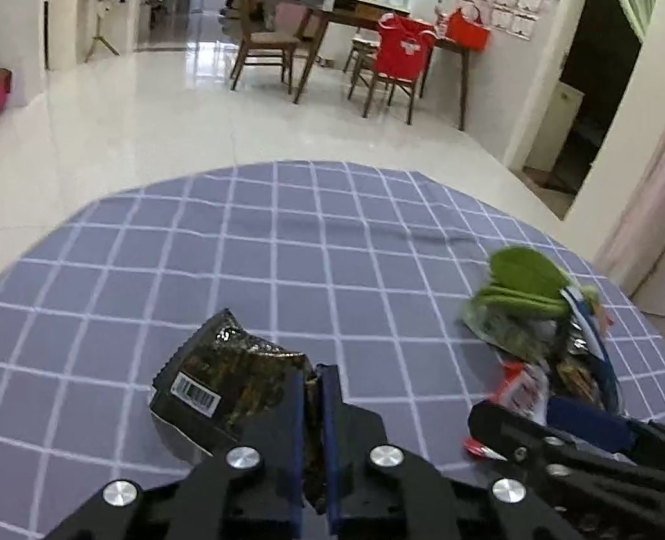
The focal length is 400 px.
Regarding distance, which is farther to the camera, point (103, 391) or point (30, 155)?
point (30, 155)

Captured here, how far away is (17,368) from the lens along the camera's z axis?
0.148 metres

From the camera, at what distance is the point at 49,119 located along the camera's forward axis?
1839 mm

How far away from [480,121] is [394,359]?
9.982 feet

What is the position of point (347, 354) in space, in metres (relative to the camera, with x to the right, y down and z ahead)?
(0.008, 0.044, 0.204)

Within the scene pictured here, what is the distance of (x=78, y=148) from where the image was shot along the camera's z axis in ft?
5.368

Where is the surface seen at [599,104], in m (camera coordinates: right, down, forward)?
(2.031, -1.249, 2.299)

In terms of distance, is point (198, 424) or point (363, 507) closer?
point (363, 507)

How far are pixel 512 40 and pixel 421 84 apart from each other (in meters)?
1.215

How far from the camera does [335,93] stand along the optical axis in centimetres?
301.6

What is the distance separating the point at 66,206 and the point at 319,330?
5.000ft

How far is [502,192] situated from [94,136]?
2.369 meters

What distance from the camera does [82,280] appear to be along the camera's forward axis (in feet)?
0.661

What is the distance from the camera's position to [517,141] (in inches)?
97.01

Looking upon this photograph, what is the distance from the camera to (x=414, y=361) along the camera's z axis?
0.210 metres

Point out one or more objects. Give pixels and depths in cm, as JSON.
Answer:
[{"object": "checked tablecloth", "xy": [177, 262], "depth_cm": 22.9}, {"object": "dark crinkled wrapper", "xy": [229, 384], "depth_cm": 12.4}, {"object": "white barcode label", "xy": [198, 395], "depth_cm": 12.4}]

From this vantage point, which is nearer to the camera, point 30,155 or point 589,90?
point 30,155

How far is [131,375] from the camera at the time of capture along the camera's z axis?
16.6 cm
